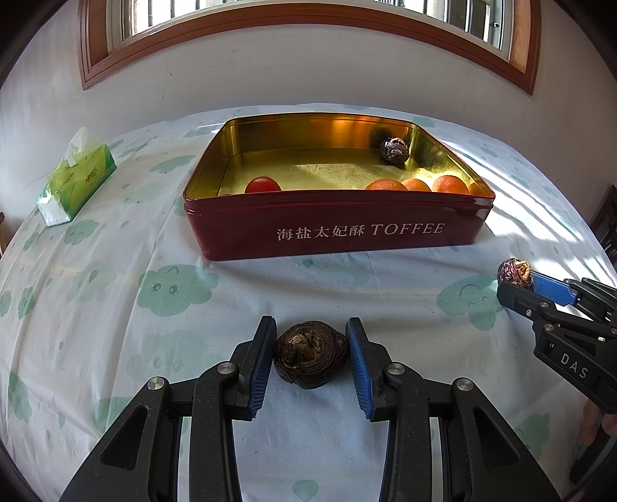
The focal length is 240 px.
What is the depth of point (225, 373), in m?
0.07
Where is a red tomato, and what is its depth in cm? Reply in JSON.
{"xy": [262, 184], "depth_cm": 17.2}
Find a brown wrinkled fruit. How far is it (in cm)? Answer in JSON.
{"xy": [311, 351], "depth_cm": 10.0}
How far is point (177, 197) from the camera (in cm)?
21.0
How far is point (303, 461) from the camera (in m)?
0.08
